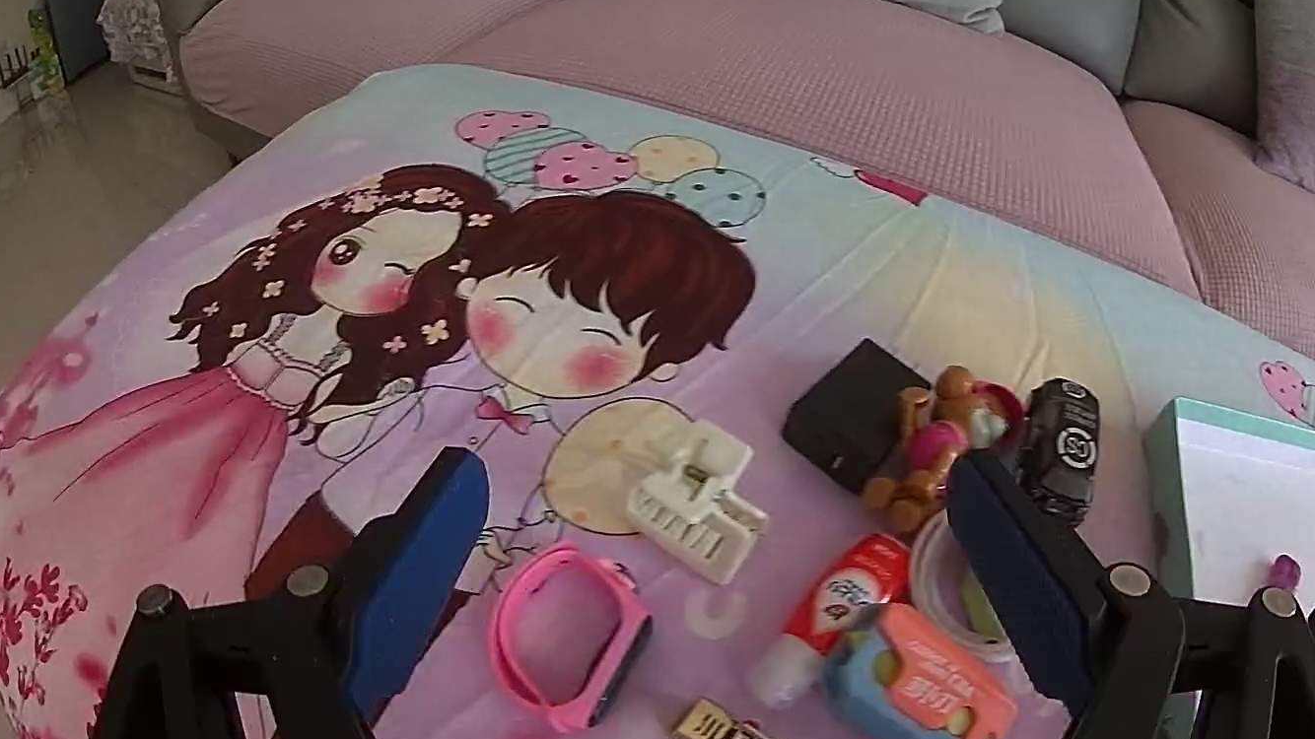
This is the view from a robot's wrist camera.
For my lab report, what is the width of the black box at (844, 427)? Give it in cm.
Probably around 4 centimeters.

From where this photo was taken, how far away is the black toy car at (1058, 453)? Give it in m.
Depth: 0.19 meters.

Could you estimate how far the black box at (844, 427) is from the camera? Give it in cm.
It's about 22 centimeters away.

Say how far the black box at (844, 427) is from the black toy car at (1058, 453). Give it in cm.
Straight line: 8 centimeters.

